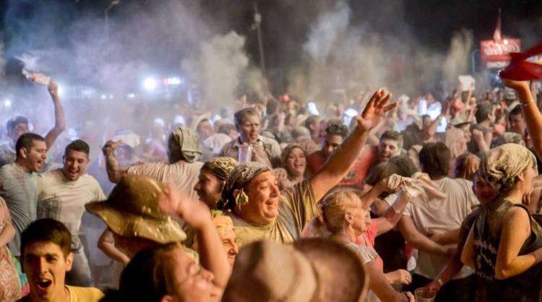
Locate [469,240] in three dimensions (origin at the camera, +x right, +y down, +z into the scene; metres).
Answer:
(1.10, 0.50, 4.20)

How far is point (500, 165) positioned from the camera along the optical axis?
3818 millimetres

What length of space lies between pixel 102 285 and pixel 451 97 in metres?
10.5

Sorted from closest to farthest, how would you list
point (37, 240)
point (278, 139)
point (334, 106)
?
1. point (37, 240)
2. point (278, 139)
3. point (334, 106)

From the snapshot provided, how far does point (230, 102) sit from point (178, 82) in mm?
3636

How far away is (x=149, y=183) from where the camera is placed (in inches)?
90.8

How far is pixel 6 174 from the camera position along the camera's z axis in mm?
6164

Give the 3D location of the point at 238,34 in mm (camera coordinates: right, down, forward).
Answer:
(-1194, -4238, 27391)

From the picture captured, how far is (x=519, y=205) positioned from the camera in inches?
149

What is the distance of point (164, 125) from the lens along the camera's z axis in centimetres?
1611

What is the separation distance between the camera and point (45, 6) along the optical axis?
18.5m

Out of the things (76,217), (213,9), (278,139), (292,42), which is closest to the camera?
(76,217)

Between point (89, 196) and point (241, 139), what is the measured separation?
1.52m

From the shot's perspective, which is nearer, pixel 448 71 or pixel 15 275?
pixel 15 275

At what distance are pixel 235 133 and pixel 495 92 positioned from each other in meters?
8.82

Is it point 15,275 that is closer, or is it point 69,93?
point 15,275

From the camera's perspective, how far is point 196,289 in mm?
2061

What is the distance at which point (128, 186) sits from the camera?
2348 mm

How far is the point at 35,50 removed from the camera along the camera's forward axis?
52.5 ft

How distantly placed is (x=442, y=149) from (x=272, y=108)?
28.4ft

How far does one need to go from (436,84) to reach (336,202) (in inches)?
1047

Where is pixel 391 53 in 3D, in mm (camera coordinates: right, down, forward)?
(4429, -3578, 27766)
